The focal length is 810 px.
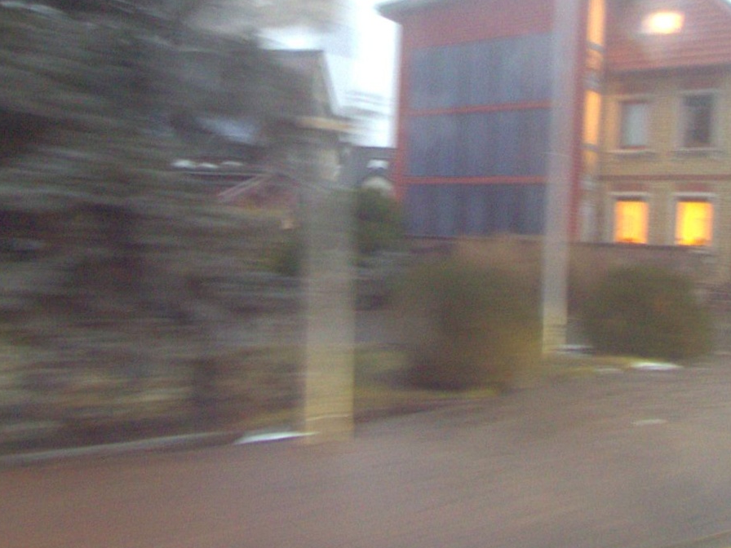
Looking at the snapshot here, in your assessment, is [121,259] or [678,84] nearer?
[121,259]

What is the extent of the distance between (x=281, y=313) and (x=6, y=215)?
3240 millimetres

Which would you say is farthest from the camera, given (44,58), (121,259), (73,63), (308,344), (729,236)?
(729,236)

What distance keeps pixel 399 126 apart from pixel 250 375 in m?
21.1

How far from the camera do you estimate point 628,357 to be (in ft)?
34.1

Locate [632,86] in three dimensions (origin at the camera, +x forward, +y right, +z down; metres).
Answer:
(25.92, 8.34, -5.67)

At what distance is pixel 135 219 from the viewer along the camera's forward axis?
22.2 feet

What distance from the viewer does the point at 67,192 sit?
6408 mm

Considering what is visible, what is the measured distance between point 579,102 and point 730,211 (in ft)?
17.5

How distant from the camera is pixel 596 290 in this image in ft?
39.0

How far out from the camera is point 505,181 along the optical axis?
84.2 ft

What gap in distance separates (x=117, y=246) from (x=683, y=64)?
21465mm

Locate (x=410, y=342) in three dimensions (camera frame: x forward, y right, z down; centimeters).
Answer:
(828, 45, 66)

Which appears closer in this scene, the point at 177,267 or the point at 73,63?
the point at 73,63

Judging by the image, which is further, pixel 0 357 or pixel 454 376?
pixel 454 376

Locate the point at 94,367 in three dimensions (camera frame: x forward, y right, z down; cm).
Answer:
(666, -227, 76)

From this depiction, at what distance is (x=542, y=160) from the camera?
24.9 metres

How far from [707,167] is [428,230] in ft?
28.2

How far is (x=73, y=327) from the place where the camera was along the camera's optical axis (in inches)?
284

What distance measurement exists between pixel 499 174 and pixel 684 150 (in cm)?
547

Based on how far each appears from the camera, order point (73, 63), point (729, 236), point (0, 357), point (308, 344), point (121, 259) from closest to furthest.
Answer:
point (0, 357), point (73, 63), point (121, 259), point (308, 344), point (729, 236)

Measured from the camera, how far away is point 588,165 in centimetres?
2574

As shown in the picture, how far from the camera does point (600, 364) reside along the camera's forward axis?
980 cm
